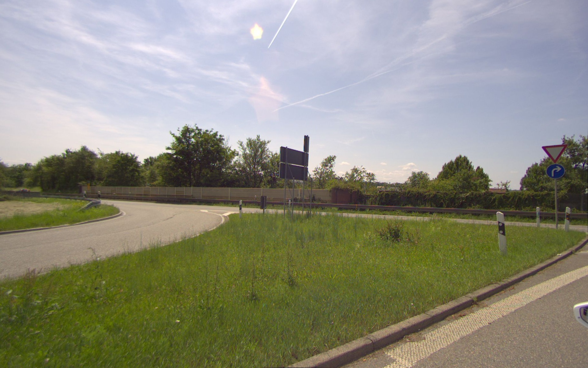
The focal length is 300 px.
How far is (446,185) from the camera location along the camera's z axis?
31.1m

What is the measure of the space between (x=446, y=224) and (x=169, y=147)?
41.4 meters

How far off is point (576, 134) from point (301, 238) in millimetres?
37511

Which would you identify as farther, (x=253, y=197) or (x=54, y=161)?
(x=54, y=161)

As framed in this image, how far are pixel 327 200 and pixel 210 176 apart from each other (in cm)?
1864

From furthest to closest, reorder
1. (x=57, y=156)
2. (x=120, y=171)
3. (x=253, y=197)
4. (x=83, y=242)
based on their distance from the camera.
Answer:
(x=57, y=156), (x=120, y=171), (x=253, y=197), (x=83, y=242)

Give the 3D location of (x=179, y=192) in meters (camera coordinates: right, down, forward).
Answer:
(-16.46, 0.84, 42.32)

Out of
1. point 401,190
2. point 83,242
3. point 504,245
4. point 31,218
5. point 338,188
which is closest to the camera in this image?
point 504,245

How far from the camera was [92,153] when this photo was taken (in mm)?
64787

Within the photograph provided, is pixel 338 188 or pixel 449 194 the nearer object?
pixel 449 194

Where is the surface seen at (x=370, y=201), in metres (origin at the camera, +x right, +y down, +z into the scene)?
(6.90, 1.42, 28.12)

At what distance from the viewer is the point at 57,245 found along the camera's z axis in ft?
25.6

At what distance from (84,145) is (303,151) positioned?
2697 inches

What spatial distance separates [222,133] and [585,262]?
42.2 meters

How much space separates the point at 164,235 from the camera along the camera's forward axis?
1003 centimetres

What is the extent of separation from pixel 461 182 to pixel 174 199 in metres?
35.7

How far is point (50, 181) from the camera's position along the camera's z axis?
249 ft

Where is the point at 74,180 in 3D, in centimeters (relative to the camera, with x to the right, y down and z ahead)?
(-4790, -116, 6520)

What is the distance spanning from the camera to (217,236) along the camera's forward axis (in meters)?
8.80

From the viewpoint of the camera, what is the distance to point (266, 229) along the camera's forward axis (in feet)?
33.3

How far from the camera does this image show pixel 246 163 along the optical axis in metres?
45.9

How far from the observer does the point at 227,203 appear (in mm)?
35565

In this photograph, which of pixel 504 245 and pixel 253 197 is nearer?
pixel 504 245
